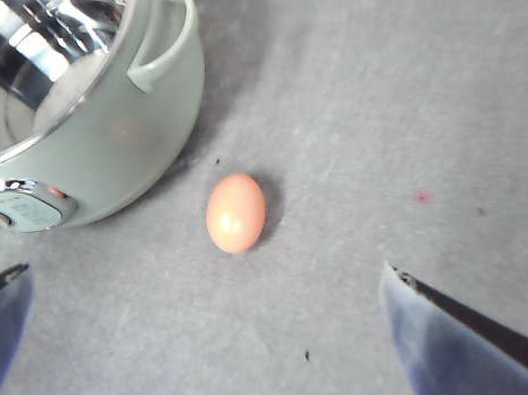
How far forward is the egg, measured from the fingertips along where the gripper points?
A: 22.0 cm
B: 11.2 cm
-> A
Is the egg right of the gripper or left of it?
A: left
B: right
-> B
